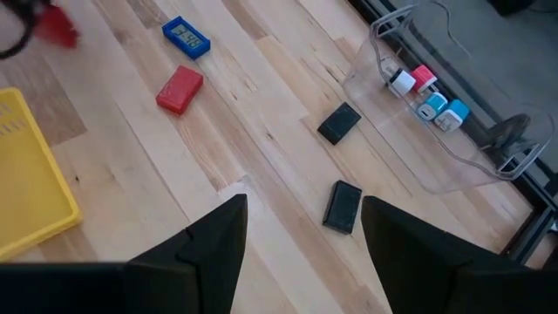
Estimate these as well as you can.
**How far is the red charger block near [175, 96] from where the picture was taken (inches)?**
~14.3 inches

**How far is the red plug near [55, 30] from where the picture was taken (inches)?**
~13.3 inches

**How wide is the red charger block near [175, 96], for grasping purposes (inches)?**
~1.4 inches

